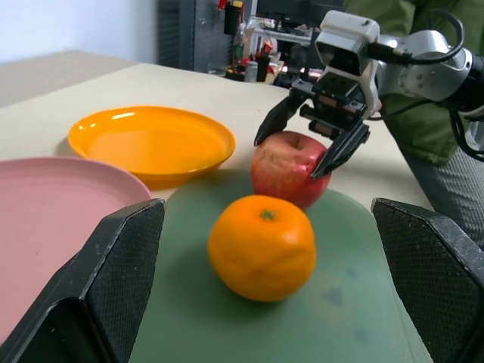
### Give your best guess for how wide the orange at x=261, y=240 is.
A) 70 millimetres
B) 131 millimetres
A)

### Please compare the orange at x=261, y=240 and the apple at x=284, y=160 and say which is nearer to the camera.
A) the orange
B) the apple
A)

